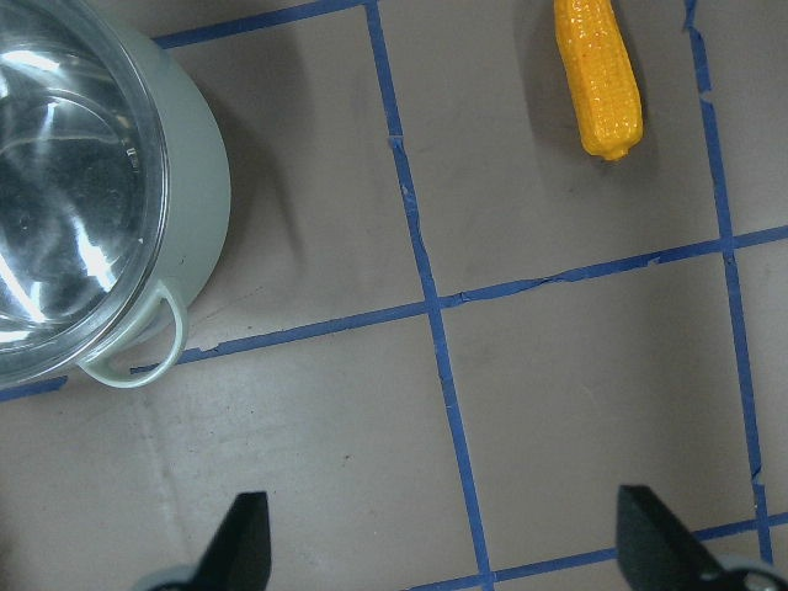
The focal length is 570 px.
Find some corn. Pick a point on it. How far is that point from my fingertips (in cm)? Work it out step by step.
Where the fingertips would meet: pixel (440, 505), depth ≈ 16.0 cm
Corn: pixel (596, 76), depth ≈ 39.4 cm
Ahead = object depth - fingertip depth = 39.4 - 16.0 = 23.4 cm
Right of the fingertips ≈ 12.4 cm
Down from the fingertips ≈ -20.9 cm
Straight-line distance = √(ahead² + right² + down²) = √(23.4² + 12.4² + (-20.9)²) = 33.7 cm
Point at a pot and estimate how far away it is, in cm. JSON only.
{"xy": [203, 184], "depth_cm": 34.0}
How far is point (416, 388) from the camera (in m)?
0.460
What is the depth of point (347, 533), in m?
0.475
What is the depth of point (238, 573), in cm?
11.8
